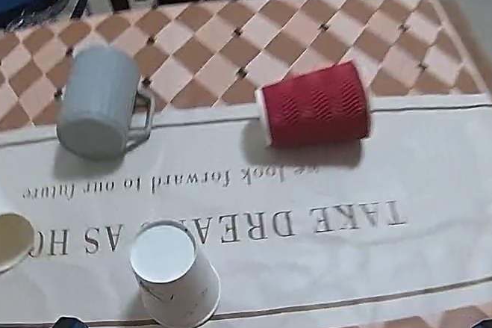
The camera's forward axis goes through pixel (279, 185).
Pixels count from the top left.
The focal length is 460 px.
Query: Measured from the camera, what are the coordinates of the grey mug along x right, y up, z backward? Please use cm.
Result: -17.7, 7.8, -42.7
